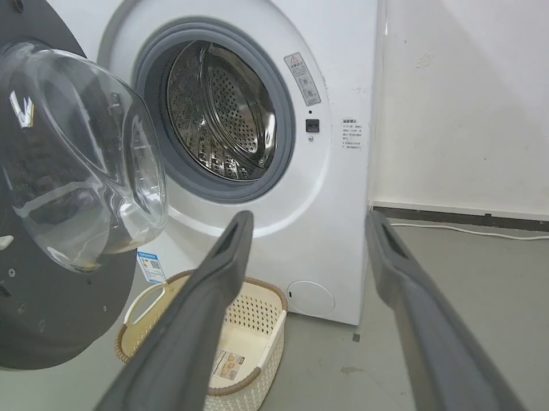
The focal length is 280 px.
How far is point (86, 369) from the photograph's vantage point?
0.664 meters

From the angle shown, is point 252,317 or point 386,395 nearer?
point 386,395

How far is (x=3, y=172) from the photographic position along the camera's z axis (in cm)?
26.5

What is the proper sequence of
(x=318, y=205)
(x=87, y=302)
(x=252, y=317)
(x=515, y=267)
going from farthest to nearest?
1. (x=515, y=267)
2. (x=252, y=317)
3. (x=318, y=205)
4. (x=87, y=302)

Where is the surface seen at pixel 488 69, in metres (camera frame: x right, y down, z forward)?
(0.606, -0.387, 0.728)

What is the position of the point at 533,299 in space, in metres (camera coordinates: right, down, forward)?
(0.664, 0.245, 0.648)

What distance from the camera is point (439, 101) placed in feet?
2.673

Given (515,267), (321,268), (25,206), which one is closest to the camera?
(25,206)

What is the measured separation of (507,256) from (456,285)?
233mm

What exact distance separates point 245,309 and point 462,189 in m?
0.807

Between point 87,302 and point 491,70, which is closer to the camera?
point 87,302

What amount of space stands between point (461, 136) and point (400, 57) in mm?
313

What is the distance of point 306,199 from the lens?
0.533 metres

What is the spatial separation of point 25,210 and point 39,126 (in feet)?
0.281

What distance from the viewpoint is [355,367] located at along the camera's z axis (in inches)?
22.97

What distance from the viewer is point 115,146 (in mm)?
379

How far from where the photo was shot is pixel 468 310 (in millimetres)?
658

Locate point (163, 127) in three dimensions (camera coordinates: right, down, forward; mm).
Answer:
(-243, -173, 645)

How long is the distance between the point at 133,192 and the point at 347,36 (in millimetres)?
356

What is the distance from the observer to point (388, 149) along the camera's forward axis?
0.945 metres

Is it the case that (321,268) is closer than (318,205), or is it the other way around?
(318,205)

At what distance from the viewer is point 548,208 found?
824 mm

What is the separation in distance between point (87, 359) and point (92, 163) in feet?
1.902
